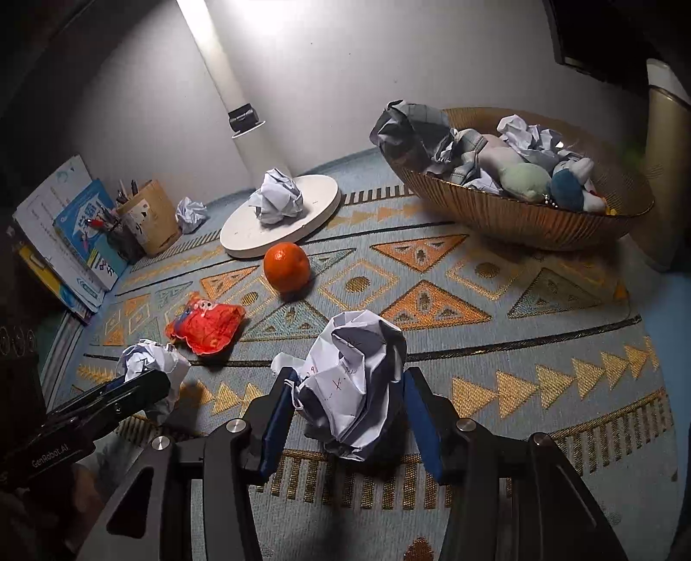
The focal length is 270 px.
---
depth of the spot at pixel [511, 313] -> 15.3 cm
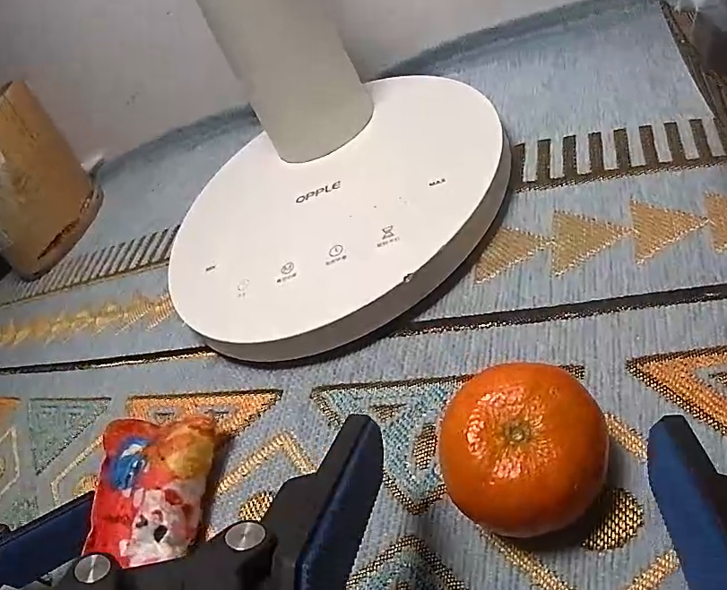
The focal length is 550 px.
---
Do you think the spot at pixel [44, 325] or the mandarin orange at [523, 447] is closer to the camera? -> the mandarin orange at [523, 447]
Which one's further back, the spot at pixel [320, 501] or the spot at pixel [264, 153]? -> the spot at pixel [264, 153]
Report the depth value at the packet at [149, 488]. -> 16.3 cm
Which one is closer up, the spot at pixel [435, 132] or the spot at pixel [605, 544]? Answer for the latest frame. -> the spot at pixel [605, 544]
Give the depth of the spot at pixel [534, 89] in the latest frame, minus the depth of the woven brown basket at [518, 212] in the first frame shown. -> 12.2 cm
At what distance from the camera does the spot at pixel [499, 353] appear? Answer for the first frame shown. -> 13.9 cm
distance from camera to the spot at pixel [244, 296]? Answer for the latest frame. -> 20.4 cm
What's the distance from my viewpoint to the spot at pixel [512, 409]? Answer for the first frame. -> 11.7 cm
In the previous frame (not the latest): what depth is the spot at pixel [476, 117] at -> 25.6 cm
